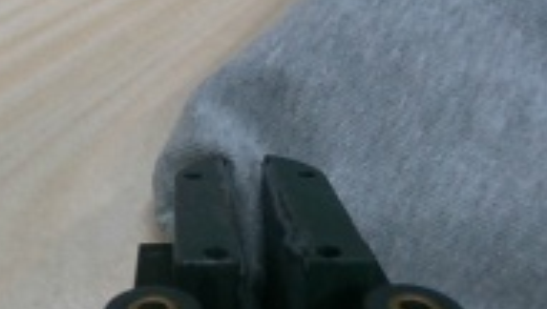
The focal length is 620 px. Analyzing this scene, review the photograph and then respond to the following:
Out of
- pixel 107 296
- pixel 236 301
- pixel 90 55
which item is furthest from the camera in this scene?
pixel 90 55

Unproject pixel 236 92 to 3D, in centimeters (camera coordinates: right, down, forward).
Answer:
(-0.7, -1.1, 11.5)

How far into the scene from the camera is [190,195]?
0.09m

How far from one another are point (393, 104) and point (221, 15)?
5.5cm

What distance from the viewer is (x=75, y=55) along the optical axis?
0.14 metres

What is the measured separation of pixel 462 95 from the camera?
0.414ft

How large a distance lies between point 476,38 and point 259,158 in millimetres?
60

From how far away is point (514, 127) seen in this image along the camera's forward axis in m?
0.12

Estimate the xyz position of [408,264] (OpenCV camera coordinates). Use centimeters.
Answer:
(2.1, 1.8, 10.3)

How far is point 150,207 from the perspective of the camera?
0.388 feet

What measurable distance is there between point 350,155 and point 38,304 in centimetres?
6.2

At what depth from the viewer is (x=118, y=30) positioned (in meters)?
0.15

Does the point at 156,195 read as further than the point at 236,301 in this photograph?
Yes

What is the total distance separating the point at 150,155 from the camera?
0.421 ft

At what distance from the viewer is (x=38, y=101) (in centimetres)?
13.0

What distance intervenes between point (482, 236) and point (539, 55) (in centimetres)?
5.6

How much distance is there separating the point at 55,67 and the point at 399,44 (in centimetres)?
7.4

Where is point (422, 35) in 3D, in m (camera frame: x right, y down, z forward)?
(0.030, -0.025, 0.134)

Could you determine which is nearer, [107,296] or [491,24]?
[107,296]

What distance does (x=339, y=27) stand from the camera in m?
0.13

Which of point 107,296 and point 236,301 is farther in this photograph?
point 107,296

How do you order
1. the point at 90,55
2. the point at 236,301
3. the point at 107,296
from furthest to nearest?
the point at 90,55 → the point at 107,296 → the point at 236,301
